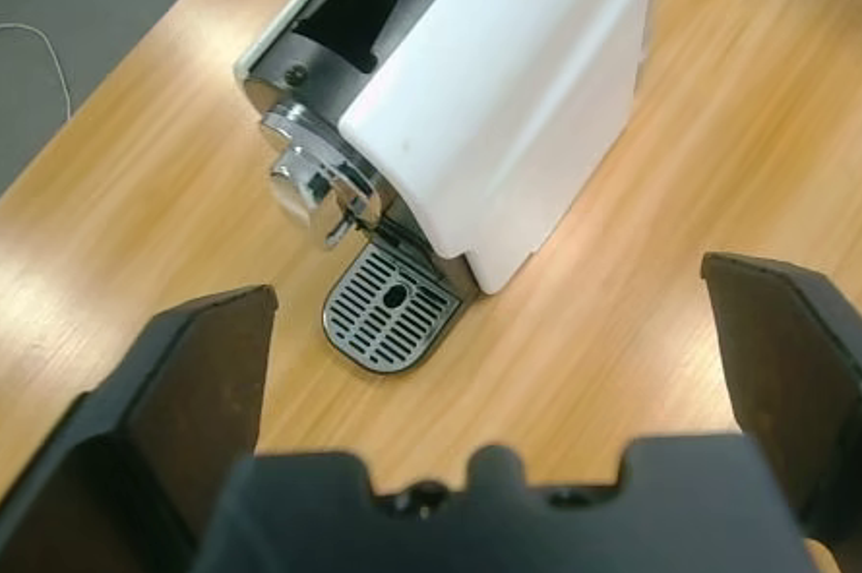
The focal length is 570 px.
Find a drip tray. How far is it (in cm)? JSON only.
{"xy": [390, 310], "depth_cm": 39.7}
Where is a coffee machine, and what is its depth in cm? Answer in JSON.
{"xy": [442, 86], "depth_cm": 22.7}
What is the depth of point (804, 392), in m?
0.09
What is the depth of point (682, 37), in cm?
45.1
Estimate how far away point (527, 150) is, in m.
0.30
